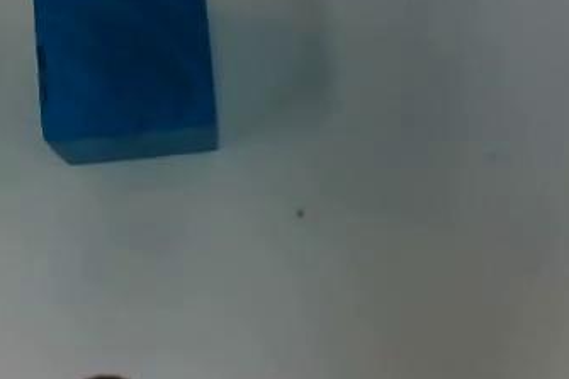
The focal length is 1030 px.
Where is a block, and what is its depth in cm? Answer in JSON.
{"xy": [126, 60], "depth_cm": 29.6}
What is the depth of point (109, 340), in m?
0.332
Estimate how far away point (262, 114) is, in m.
0.341
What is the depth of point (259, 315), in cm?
33.1
